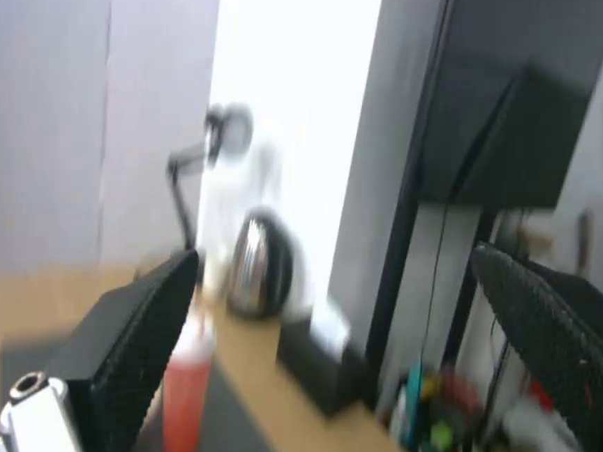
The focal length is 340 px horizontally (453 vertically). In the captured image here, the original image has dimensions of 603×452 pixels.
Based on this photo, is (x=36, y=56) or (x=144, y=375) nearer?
(x=144, y=375)

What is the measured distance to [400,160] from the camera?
0.923m

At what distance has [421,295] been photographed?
3.905 feet

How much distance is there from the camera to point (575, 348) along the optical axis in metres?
0.078

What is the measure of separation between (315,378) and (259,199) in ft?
1.776

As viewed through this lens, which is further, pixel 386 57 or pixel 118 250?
pixel 118 250

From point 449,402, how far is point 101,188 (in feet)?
4.828

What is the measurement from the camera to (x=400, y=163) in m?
0.929

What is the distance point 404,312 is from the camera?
116.4 centimetres

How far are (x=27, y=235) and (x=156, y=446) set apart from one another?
1.142m

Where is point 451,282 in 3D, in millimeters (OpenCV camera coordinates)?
(557, 159, 1246)

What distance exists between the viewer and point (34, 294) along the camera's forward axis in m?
0.866

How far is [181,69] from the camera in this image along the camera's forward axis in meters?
1.373

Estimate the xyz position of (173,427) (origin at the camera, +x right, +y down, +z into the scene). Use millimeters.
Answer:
(-213, 253, 569)

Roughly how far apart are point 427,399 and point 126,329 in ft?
4.051

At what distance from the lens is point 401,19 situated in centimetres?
80.2

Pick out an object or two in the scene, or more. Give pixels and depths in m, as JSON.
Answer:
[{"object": "red drink cup", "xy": [183, 393], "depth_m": 0.549}]

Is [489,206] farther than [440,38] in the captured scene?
Yes
